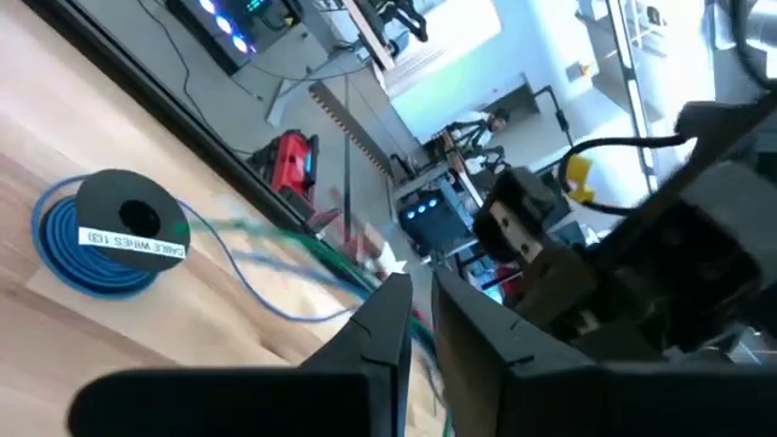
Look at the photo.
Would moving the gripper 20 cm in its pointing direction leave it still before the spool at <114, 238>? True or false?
false

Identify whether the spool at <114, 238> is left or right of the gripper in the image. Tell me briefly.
My answer: left.

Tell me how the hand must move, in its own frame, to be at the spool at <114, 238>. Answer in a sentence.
Go 16.0 cm left, 2.5 cm down and 9.8 cm forward.

